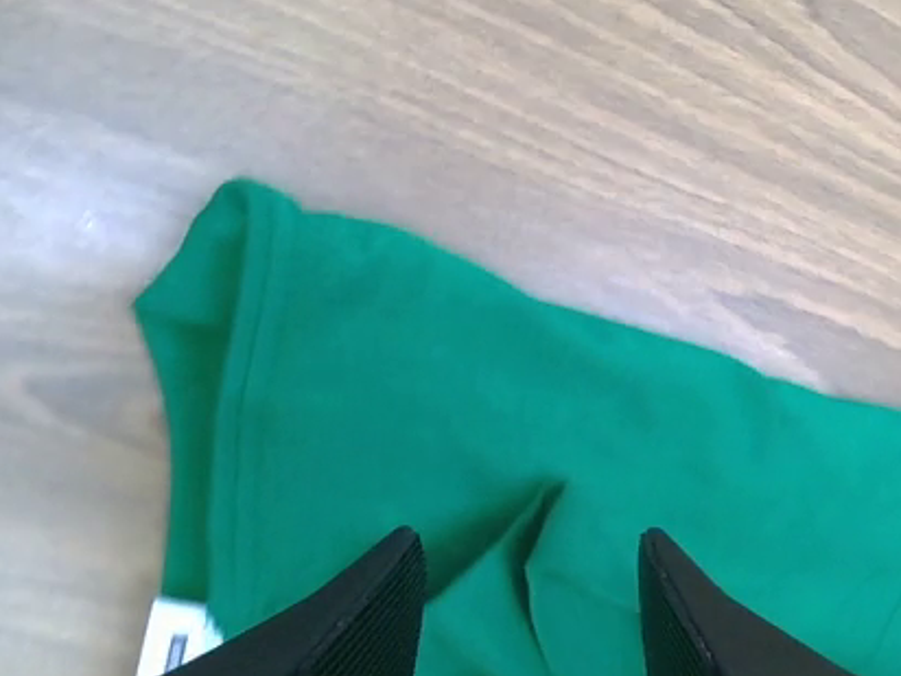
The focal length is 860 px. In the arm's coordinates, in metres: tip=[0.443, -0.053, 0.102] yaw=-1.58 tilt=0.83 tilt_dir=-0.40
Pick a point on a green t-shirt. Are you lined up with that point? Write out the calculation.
Green t-shirt: pixel (364, 383)
Going straight down, the gripper lands at: (420, 466)
Offset right in the picture ≈ -0.014 m
Offset up in the picture ≈ 0.022 m
Picture right, in the arm's axes = (cos(yaw), sin(yaw)) = (cos(-1.58), sin(-1.58)) = (-0.009, -1.000)
Picture up, in the arm's axes = (-sin(yaw), cos(yaw)) = (1.000, -0.009)
Move = offset right * picture right + offset up * picture up = -0.014 * (-0.009, -1.000) + 0.022 * (1.000, -0.009) = (0.022, 0.014) m
Goal = tip + move = (0.443, -0.053) + (0.022, 0.014) = (0.465, -0.039) m
Length of the move = sqrt(0.022^2 + 0.014^2) = 0.026 m
Lined up (within 0.02 m)? 0.026 >= 0.02, so no
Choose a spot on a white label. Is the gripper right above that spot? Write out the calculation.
White label: pixel (184, 631)
Going straight down, the gripper lands at: (420, 466)
Offset right in the picture ≈ -0.059 m
Offset up in the picture ≈ -0.037 m
Picture right, in the arm's axes = (cos(yaw), sin(yaw)) = (cos(-1.58), sin(-1.58)) = (-0.009, -1.000)
Picture up, in the arm's axes = (-sin(yaw), cos(yaw)) = (1.000, -0.009)
Move = offset right * picture right + offset up * picture up = -0.059 * (-0.009, -1.000) + (-0.037) * (1.000, -0.009) = (-0.036, 0.059) m
Goal = tip + move = (0.443, -0.053) + (-0.036, 0.059) = (0.407, 0.006) m
Length of the move = sqrt((-0.036)^2 + 0.059^2) = 0.069 m
Lined up (within 0.02 m)? 0.069 >= 0.02, so no
